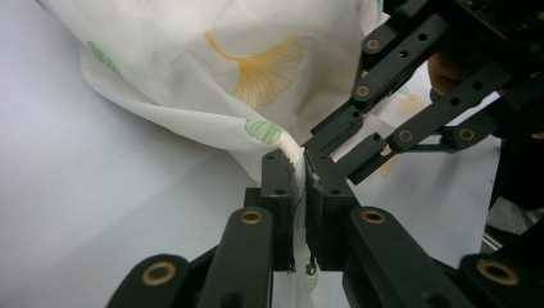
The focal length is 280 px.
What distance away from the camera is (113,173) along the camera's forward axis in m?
0.165

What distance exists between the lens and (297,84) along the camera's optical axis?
171mm

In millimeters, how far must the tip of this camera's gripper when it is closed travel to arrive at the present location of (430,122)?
64

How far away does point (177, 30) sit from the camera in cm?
14.4

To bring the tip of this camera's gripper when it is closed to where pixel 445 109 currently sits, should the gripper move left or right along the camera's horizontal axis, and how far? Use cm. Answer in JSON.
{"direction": "right", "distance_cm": 6.4}

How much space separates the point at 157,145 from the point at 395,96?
0.248m

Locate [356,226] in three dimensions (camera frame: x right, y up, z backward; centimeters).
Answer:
(2.0, -1.7, -6.5)

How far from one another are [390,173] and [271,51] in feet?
0.473

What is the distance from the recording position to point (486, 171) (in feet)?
0.908

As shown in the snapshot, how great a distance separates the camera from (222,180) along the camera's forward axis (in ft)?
0.605

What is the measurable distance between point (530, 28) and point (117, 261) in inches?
8.18

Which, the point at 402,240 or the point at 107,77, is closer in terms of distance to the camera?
the point at 402,240

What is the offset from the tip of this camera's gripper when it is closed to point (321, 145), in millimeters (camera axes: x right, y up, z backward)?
(14, 12, -19)

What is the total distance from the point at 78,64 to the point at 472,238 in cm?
32.9

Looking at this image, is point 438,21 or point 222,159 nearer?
point 438,21

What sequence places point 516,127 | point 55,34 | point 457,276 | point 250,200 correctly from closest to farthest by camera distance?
point 457,276 < point 250,200 < point 516,127 < point 55,34

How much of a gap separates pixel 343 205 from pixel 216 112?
0.309 ft

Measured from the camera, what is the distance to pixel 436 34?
122 millimetres

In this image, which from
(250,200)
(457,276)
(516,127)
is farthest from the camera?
(516,127)

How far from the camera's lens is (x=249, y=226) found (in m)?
0.066

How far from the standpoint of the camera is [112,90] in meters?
0.167

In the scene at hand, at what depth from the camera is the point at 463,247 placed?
0.684 ft

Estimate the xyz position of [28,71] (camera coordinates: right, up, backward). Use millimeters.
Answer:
(-166, 57, -189)

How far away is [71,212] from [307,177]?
0.427ft

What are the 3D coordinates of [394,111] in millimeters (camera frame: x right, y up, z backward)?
(126, 45, -287)

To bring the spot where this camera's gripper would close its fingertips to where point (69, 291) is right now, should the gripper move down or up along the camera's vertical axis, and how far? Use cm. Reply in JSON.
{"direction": "down", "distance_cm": 5.6}

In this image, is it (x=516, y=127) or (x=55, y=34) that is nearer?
(x=516, y=127)
